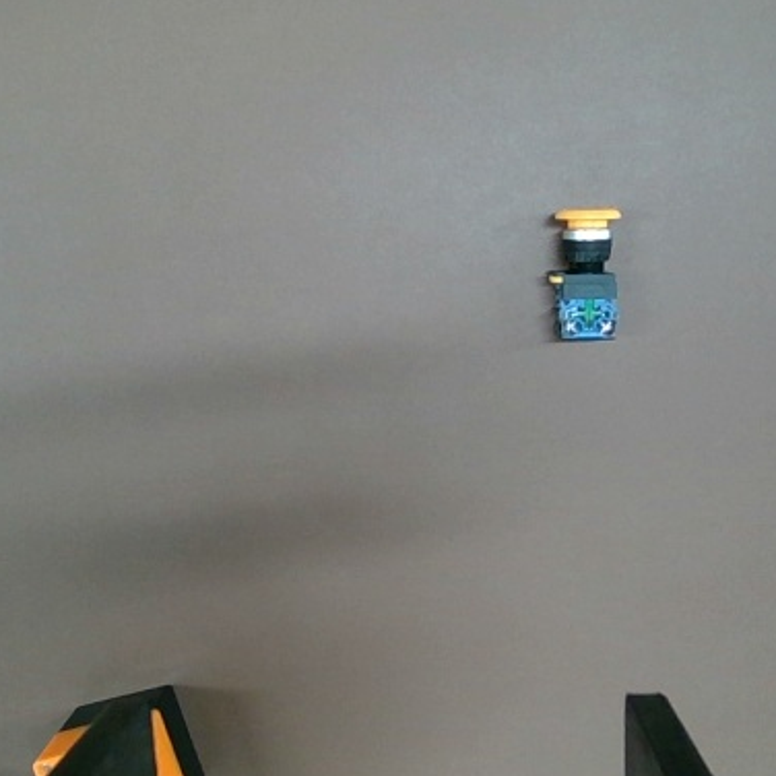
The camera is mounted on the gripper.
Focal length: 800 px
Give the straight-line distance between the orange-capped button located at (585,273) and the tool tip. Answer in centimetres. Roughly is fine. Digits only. 36
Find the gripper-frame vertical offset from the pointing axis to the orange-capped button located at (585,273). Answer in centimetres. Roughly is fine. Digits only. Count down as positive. -11
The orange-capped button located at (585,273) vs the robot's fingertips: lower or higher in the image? higher
